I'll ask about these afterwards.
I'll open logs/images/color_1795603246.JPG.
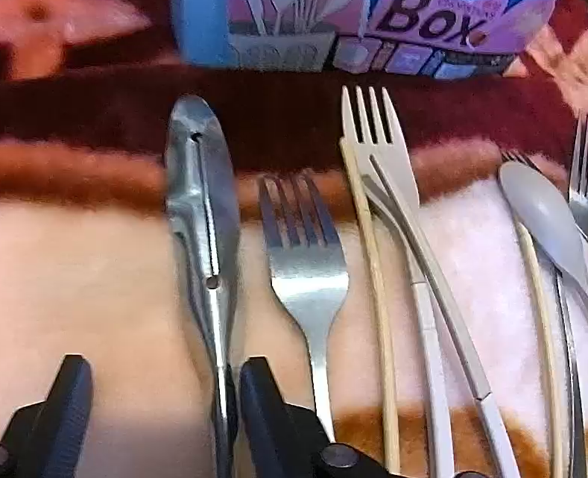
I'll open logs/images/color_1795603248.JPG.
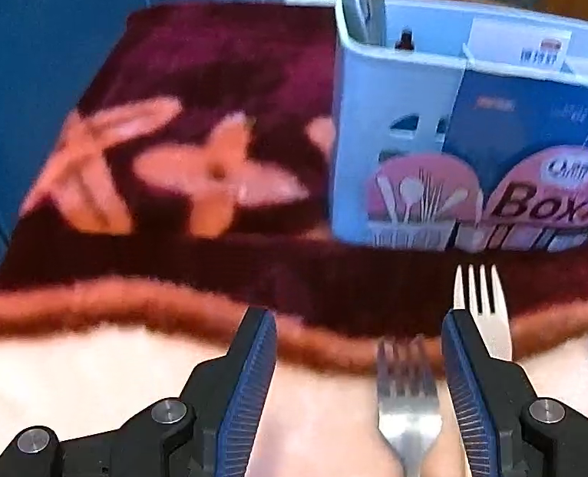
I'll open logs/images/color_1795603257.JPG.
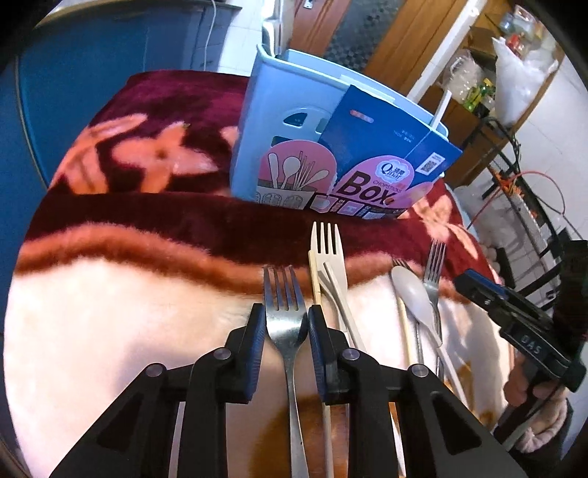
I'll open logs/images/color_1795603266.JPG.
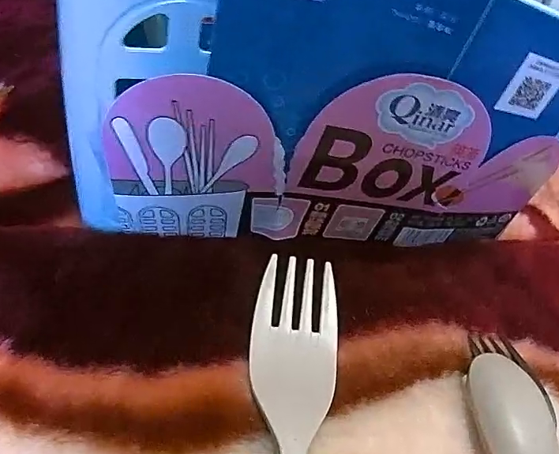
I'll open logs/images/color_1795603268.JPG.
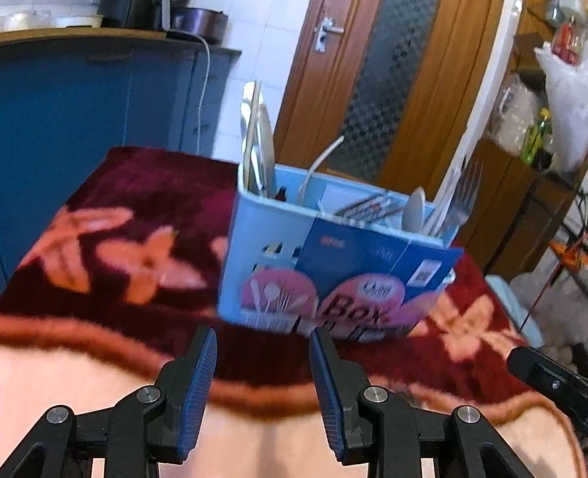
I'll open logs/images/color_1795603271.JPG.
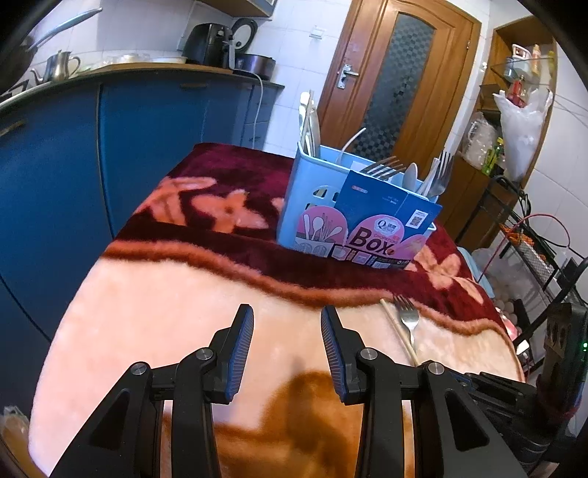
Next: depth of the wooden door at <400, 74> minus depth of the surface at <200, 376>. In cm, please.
87.9 cm
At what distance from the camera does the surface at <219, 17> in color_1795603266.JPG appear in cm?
11.2 cm
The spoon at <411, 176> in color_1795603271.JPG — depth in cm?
20.4 cm
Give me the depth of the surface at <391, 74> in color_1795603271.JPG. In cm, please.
96.4 cm
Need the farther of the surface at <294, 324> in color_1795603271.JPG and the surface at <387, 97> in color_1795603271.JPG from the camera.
the surface at <387, 97> in color_1795603271.JPG
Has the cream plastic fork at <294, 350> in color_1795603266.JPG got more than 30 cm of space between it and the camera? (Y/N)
N
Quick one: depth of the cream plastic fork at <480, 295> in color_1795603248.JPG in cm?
20.7 cm
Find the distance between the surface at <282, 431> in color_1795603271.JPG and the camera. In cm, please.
11.3 cm
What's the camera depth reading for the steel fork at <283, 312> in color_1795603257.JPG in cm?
12.5 cm
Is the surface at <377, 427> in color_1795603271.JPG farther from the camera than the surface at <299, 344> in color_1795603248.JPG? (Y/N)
N
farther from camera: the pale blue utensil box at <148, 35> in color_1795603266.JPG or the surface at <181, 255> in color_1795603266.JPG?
the surface at <181, 255> in color_1795603266.JPG
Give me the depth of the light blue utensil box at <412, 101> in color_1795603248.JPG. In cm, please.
17.2 cm
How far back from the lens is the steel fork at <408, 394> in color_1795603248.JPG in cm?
17.9 cm
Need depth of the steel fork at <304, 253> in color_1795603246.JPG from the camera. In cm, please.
14.4 cm
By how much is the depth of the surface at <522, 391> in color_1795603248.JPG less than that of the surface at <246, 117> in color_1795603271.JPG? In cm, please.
96.7 cm
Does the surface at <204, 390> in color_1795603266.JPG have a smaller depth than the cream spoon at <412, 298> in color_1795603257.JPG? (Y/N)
Y
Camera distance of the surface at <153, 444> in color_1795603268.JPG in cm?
5.8 cm
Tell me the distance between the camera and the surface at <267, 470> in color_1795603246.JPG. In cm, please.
8.6 cm
